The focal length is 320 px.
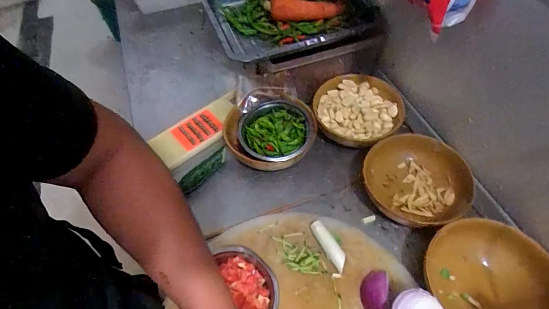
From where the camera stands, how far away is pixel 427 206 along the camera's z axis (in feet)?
1.955

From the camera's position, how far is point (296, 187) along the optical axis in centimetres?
64.6

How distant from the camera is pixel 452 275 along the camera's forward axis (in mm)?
530

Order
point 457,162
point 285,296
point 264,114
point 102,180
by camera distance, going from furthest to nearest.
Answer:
point 264,114 → point 457,162 → point 285,296 → point 102,180

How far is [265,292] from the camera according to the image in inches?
19.60

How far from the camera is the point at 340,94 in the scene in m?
0.738

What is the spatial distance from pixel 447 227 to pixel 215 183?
427 millimetres

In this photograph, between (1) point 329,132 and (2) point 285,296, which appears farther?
(1) point 329,132

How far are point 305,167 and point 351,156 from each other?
100 mm

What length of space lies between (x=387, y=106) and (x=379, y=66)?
0.088 metres

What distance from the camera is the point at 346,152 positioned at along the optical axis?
0.678 metres

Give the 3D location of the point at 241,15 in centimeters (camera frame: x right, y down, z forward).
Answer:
(-7.2, -30.9, 71.7)

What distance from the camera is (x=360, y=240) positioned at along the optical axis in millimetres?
571

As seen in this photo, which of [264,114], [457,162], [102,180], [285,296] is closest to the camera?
[102,180]

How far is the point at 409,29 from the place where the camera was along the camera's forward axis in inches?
24.01

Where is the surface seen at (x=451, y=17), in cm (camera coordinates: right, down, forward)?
(25.6, -19.8, 46.9)

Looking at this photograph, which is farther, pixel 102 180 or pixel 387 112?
pixel 387 112

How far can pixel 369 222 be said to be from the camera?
1.989 feet

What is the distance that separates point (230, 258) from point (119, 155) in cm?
26.2

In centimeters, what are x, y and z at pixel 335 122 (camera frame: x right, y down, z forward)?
(13.2, -6.9, 69.9)

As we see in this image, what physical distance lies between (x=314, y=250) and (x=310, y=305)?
88mm
